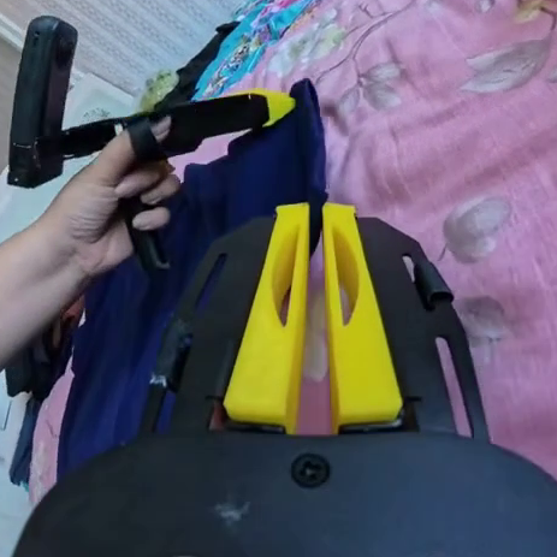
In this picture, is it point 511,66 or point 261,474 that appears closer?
point 261,474

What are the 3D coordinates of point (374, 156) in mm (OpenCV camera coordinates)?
(61, -76, 199)

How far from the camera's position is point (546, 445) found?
0.266 ft

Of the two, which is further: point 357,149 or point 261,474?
point 357,149

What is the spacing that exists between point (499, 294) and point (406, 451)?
89mm

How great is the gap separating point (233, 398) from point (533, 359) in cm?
9.7

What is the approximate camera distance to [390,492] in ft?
0.154

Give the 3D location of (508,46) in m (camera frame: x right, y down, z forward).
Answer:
(0.139, -0.133, 0.139)

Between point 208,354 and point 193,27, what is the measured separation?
1.885 metres

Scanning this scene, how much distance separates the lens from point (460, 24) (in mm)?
174

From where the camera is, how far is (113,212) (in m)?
0.223

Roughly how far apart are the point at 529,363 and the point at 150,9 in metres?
1.981

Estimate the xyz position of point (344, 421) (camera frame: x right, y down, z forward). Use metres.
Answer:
(0.012, 0.029, 0.064)

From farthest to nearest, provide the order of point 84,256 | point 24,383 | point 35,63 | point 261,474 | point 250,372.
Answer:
1. point 24,383
2. point 84,256
3. point 35,63
4. point 250,372
5. point 261,474

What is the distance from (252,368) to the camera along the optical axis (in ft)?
0.238

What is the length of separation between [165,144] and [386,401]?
0.673 feet

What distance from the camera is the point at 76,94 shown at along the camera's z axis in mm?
1531

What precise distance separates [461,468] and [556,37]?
0.214 m

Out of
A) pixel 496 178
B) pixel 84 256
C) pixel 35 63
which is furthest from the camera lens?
pixel 84 256

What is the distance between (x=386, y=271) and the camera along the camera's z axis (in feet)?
0.289

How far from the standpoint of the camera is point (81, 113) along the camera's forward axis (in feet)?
5.002

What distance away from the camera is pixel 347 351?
74 millimetres

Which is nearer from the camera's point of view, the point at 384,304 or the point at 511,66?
the point at 384,304
